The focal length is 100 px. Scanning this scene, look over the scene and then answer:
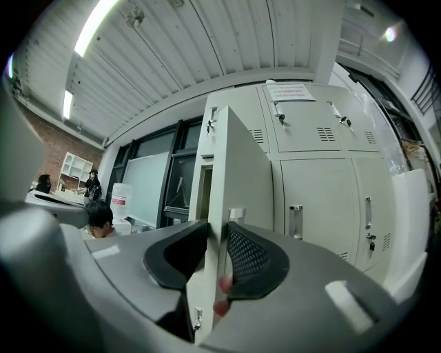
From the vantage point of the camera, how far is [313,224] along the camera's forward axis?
230 mm

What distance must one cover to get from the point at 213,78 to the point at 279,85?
131.8 centimetres

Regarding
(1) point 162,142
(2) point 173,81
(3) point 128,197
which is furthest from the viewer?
(1) point 162,142

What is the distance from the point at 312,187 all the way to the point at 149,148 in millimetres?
2684

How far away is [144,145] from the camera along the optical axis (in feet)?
7.125

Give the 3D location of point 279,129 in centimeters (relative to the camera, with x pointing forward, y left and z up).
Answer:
(34.5, -22.0, 16.8)

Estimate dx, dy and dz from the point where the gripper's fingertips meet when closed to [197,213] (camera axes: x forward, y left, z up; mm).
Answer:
(253, 81, -91)

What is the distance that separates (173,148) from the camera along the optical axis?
1.494 meters

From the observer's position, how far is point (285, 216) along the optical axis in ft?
0.876

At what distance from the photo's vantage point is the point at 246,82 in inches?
43.34

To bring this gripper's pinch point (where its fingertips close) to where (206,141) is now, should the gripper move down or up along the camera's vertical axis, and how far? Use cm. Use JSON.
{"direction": "up", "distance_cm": 19.2}

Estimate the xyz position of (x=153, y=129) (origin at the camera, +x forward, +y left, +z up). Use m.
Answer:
(1.932, 1.471, 0.969)

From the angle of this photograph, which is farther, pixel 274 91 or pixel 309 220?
pixel 274 91

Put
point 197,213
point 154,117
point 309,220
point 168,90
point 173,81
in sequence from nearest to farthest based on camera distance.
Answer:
point 309,220
point 197,213
point 173,81
point 168,90
point 154,117

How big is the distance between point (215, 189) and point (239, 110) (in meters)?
0.440

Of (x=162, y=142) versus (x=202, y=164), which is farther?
(x=162, y=142)

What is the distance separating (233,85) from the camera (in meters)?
1.154

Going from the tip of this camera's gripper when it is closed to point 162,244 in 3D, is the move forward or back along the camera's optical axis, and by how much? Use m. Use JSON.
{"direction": "back", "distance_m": 0.053}

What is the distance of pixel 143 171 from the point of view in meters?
1.770

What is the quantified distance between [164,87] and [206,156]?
73.68 inches

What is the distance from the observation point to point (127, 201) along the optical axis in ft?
3.363

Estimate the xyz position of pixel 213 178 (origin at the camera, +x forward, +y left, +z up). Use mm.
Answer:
(120, 8, -4)

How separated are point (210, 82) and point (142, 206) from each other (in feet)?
7.548

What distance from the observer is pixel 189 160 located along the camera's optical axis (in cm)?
146.7

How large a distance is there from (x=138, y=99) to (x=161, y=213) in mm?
2171

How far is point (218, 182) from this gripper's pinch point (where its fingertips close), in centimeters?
4.5

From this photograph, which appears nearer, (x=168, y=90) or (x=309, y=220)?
(x=309, y=220)
